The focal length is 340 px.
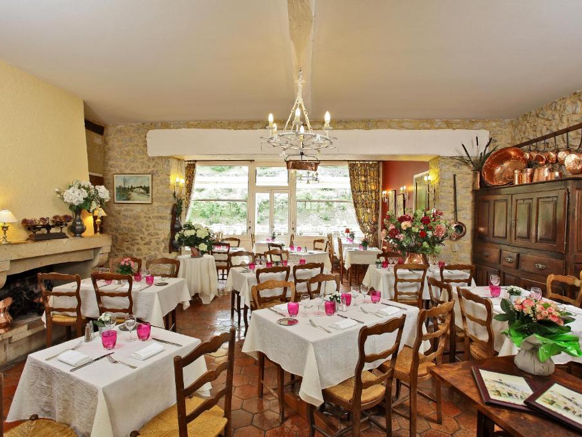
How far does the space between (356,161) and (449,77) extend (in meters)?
5.66

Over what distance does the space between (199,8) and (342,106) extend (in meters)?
3.02

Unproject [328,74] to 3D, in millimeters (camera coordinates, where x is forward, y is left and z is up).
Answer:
(4238, -457, 1771)

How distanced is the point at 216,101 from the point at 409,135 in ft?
11.1

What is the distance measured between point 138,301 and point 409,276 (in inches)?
133

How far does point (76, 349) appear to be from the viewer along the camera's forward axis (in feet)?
7.04

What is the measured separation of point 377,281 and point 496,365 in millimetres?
3094

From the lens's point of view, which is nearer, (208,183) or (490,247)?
(490,247)

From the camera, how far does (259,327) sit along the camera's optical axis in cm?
278

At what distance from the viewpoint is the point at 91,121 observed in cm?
628

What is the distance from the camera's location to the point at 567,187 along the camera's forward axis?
157 inches

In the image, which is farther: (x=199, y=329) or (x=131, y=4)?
(x=199, y=329)

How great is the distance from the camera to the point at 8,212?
3779 millimetres

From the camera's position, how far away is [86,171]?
17.6 feet

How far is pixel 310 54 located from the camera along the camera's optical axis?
11.3 ft

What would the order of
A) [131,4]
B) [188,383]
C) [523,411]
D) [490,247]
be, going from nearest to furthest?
[523,411] → [188,383] → [131,4] → [490,247]

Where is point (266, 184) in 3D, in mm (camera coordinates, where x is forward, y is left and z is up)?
(10088, 712, 995)

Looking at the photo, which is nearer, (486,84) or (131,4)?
(131,4)

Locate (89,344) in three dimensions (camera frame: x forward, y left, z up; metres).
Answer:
(2.22, 1.31, -0.82)

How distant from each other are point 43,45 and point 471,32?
429cm

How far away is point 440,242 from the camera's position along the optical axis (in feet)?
15.1

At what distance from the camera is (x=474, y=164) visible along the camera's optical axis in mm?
5995

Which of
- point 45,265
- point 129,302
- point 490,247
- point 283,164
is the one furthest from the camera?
point 283,164
